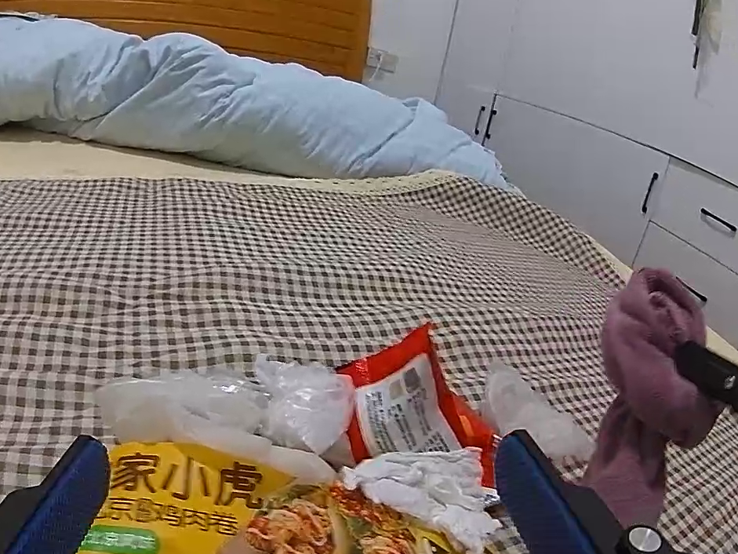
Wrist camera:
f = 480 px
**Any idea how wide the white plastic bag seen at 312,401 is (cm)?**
About 4.1 centimetres across.

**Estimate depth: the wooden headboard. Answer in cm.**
163.0 centimetres or so.

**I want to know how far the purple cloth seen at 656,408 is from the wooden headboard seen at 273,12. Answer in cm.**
Approximately 189.4 centimetres.

